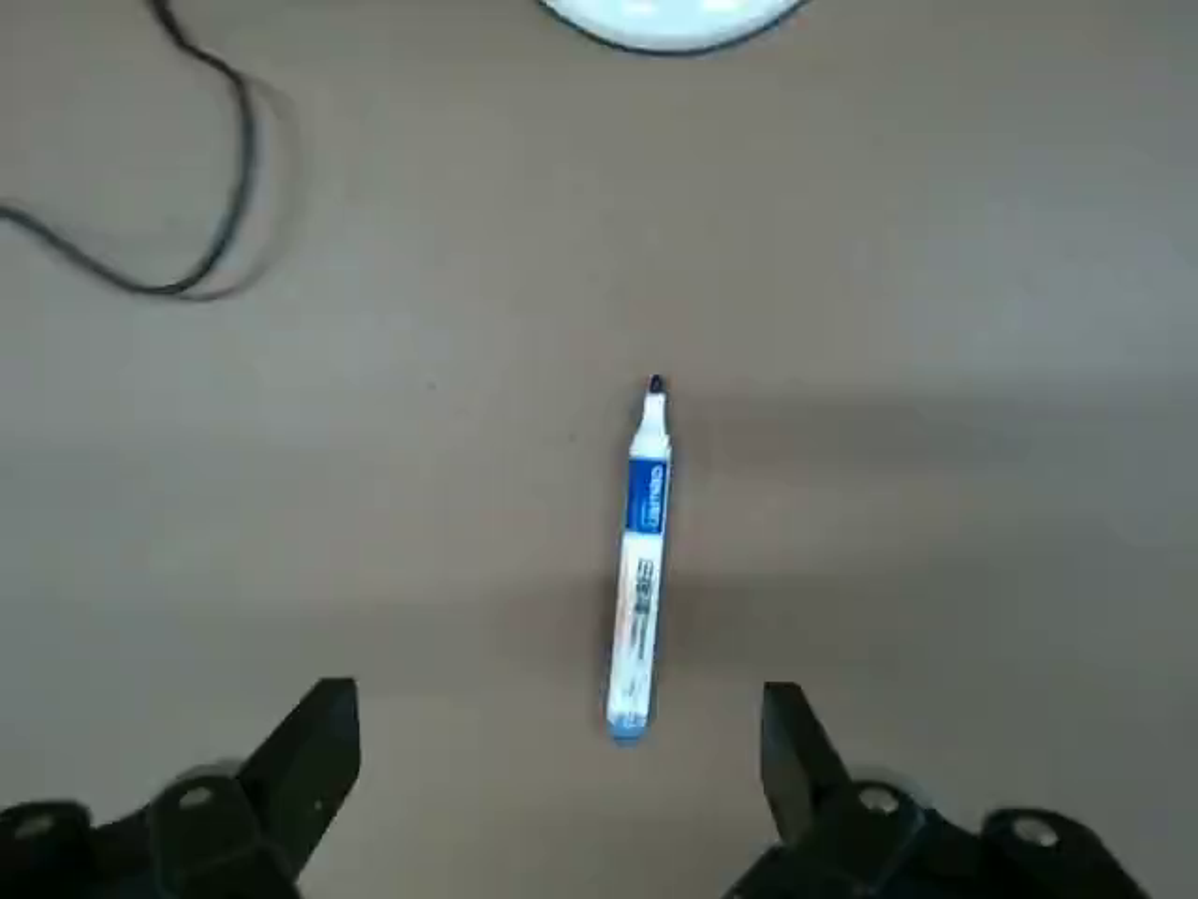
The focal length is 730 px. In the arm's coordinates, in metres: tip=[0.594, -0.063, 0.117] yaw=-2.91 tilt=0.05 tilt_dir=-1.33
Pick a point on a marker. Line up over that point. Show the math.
Marker: at (637, 564)
Where the gripper would land: (586, 568)
Offset right in the image ≈ 0.019 m
Offset up in the image ≈ 0.004 m
Image right, in the arm's axes = (cos(yaw), sin(yaw)) = (cos(-2.91), sin(-2.91)) = (-0.973, -0.230)
Image up, in the arm's axes = (-sin(yaw), cos(yaw)) = (0.230, -0.973)
Move = offset right × image right + offset up × image up = 0.019 × (-0.973, -0.230) + 0.004 × (0.230, -0.973) = (-0.018, -0.008) m
Goal = tip + move = (0.594, -0.063) + (-0.018, -0.008) = (0.576, -0.071) m
Length of the move = √((-0.018)² + (-0.008)²) = 0.01970 m
Lined up before moving (within 0.02 m)? 0.01970 < 0.02, so yes
